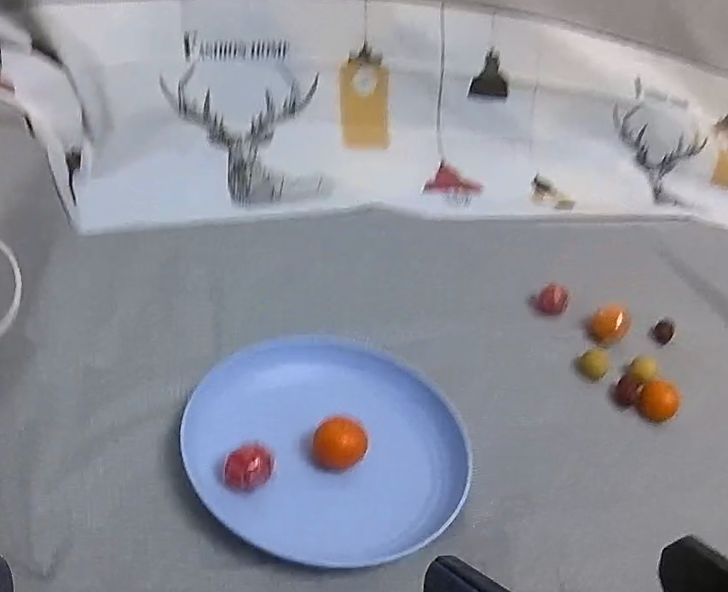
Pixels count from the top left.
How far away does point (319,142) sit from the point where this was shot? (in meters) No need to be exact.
Its depth is about 0.76 meters.
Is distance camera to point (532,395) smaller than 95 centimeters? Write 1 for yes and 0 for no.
1
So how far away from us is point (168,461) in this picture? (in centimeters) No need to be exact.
40 centimeters, roughly.
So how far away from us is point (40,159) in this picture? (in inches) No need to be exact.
Maybe 20 inches.
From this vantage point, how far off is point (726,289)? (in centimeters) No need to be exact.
Close to 72 centimeters.
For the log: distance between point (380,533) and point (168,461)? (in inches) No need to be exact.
Roughly 6 inches.
